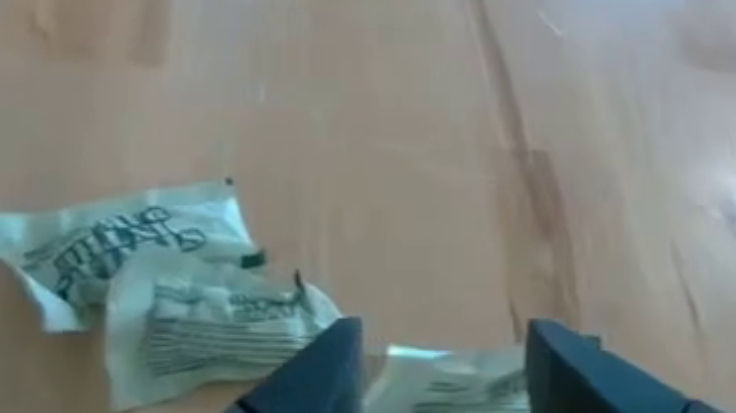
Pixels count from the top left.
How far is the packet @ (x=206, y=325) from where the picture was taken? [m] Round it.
0.13
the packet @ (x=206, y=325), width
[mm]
26
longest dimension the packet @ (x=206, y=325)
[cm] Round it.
4
